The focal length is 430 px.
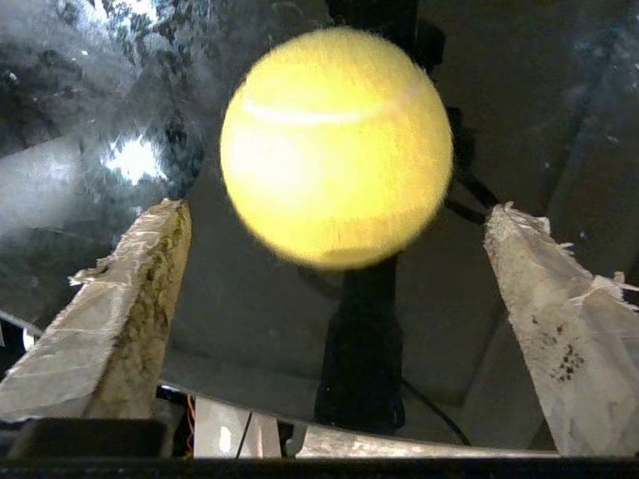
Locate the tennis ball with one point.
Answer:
(337, 142)

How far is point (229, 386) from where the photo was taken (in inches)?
8.20

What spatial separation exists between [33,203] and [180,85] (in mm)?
89

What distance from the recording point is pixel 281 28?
5.64 inches

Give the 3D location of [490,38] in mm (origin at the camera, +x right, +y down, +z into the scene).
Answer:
(54, -64, 138)

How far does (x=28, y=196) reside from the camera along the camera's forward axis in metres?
0.181

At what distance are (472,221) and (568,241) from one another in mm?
36

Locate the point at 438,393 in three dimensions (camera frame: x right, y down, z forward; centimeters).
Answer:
(5.3, 6.9, 19.5)

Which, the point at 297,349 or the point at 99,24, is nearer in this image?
the point at 99,24

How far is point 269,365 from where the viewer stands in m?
0.200

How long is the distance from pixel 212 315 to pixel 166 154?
7.5 centimetres

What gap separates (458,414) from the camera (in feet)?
0.648

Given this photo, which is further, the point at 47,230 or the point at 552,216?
the point at 47,230

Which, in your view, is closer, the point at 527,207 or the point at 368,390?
the point at 527,207

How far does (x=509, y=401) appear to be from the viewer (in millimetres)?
191

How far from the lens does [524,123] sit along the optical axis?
0.483 ft

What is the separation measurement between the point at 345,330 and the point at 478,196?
0.078 metres

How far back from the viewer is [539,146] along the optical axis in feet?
0.491
